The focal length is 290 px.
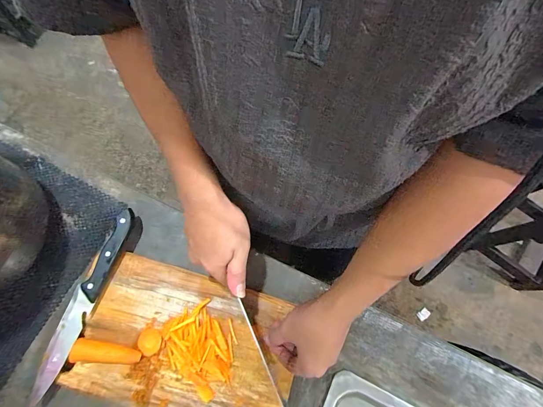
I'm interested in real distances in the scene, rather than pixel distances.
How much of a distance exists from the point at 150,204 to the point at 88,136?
1.218 m

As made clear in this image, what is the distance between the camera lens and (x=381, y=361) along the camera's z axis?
0.402 meters

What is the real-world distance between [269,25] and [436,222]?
0.221m

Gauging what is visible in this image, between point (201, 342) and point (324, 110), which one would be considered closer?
point (324, 110)

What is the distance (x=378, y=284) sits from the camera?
0.973 ft

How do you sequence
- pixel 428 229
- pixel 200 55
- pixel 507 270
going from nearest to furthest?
pixel 200 55
pixel 428 229
pixel 507 270

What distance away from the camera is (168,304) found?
409 millimetres

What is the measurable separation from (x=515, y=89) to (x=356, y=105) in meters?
0.084

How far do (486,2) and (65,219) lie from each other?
1.766ft

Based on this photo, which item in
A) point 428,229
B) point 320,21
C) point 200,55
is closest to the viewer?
point 320,21

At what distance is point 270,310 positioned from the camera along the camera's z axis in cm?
40.8

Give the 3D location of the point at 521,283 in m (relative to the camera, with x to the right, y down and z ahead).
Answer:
(1.006, 0.323, 1.178)

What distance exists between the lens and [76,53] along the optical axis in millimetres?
1505

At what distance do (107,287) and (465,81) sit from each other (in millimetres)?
458

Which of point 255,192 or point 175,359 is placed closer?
point 255,192

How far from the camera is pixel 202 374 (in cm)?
37.7

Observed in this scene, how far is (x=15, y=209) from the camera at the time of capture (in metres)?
0.435

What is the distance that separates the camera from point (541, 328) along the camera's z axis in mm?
1235

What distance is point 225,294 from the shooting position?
1.353 feet

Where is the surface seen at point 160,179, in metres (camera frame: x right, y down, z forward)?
(-0.509, -0.110, 1.339)

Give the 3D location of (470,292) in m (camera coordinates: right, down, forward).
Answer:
(0.832, 0.371, 1.225)

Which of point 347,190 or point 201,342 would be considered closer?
point 347,190

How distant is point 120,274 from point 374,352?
373 mm
